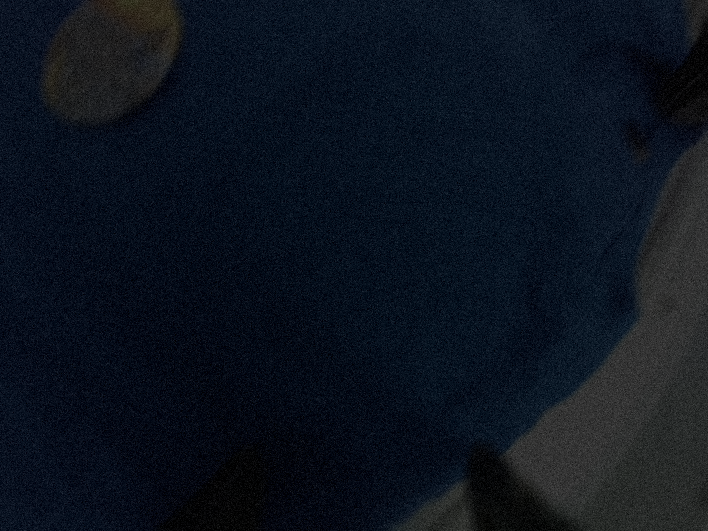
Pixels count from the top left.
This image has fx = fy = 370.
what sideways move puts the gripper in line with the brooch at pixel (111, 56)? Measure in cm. 6.7 left
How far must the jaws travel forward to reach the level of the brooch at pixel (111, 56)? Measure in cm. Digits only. 2.6
